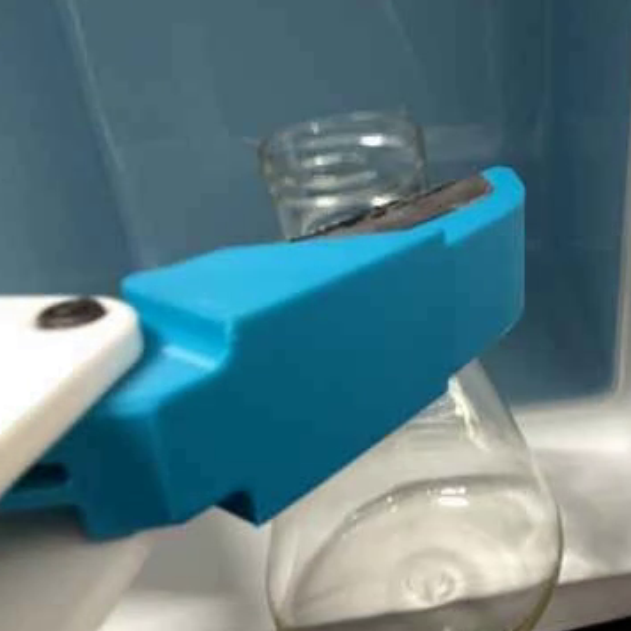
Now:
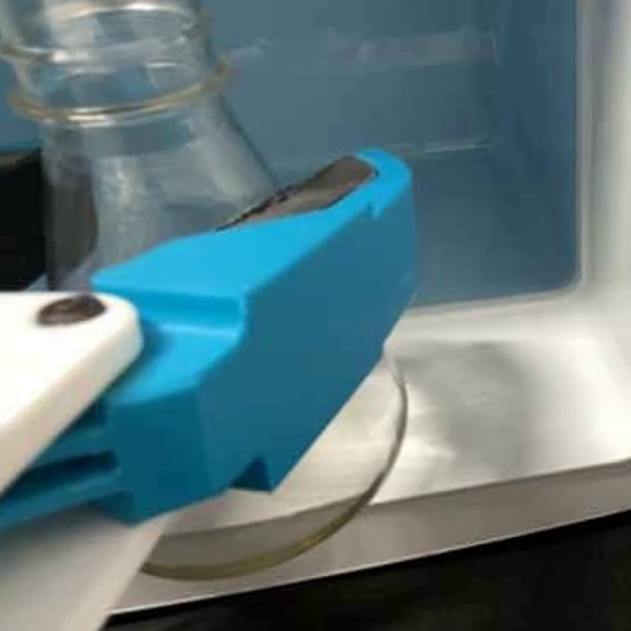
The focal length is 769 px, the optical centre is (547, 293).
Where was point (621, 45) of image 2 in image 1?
out of view
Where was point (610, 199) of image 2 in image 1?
out of view
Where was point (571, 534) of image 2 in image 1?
[612, 629]
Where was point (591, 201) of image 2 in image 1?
out of view
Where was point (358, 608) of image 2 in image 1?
out of view
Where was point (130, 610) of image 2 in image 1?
out of view
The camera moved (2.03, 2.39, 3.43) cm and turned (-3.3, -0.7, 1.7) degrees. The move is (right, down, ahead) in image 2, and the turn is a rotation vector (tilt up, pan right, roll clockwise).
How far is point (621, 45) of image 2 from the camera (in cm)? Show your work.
In image 1: out of view, so can't triangulate
Depth by eye ~ 19.4 cm
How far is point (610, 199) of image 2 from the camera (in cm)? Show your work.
In image 1: out of view, so can't triangulate
Depth by eye ~ 22.4 cm
